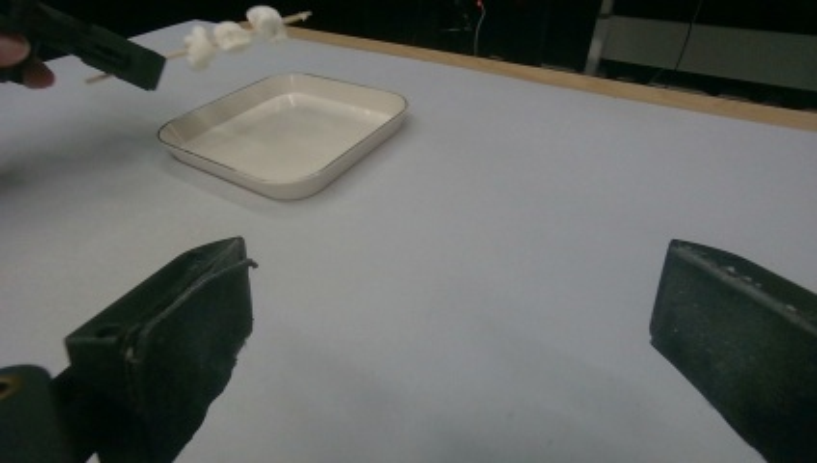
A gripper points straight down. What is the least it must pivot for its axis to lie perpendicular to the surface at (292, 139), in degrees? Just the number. 0
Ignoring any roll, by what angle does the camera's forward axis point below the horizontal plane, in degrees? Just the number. 41
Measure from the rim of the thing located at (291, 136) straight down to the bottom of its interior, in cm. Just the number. 1.7
